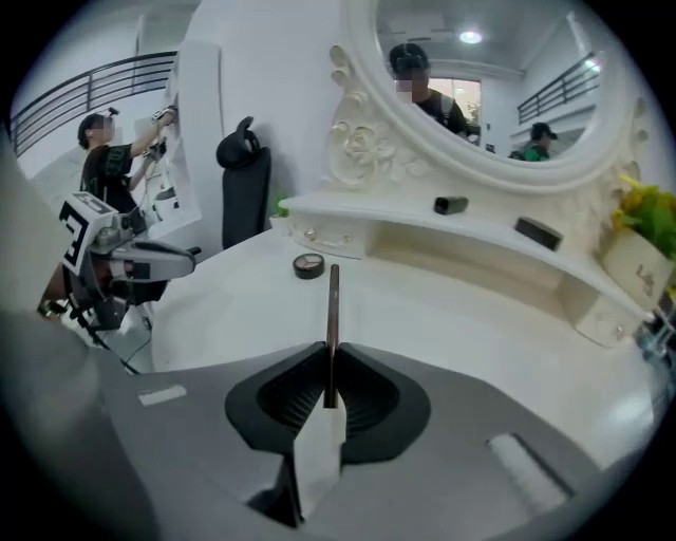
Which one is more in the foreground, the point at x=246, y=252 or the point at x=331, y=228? the point at x=331, y=228
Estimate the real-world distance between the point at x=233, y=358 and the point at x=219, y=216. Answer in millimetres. 998 mm
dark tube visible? yes
